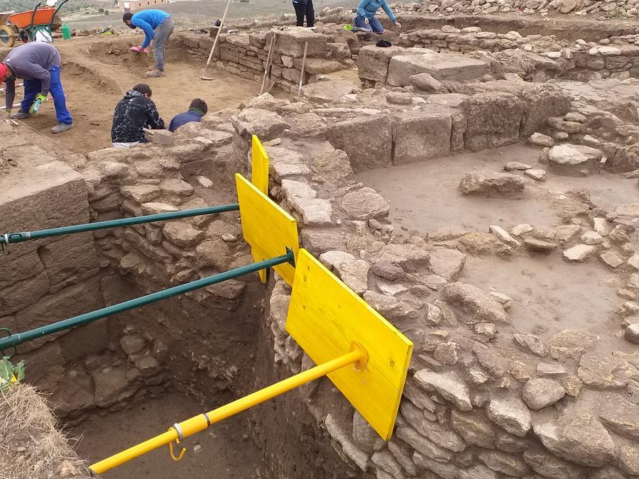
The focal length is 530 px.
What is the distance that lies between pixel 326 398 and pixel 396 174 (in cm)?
224

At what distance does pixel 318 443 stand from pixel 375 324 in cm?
119

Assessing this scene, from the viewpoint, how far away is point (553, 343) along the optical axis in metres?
2.46

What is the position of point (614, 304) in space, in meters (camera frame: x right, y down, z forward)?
(1.63, 0.36, 2.91)

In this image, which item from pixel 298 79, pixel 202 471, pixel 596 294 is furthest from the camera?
pixel 298 79

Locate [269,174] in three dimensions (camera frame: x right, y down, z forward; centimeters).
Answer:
(-37, -47, 390)

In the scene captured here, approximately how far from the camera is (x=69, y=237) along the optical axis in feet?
15.0

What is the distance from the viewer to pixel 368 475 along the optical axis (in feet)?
8.69

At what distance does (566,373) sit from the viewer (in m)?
2.24

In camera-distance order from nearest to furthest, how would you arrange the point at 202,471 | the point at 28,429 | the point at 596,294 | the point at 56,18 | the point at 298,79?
the point at 28,429, the point at 596,294, the point at 202,471, the point at 298,79, the point at 56,18

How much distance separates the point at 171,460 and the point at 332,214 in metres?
2.57

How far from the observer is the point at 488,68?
237 inches

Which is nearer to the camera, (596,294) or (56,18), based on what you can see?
(596,294)

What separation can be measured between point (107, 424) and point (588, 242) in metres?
4.30

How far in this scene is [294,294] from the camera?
283cm

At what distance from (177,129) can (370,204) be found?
9.93ft

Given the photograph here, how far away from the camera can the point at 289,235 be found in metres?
3.18

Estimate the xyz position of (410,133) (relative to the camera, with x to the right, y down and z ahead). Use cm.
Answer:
(79, -91, 457)

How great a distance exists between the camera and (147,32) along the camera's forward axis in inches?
444

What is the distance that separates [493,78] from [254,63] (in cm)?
646

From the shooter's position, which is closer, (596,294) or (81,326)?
(596,294)

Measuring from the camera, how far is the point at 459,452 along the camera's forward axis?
7.27 ft

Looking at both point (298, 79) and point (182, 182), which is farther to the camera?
point (298, 79)
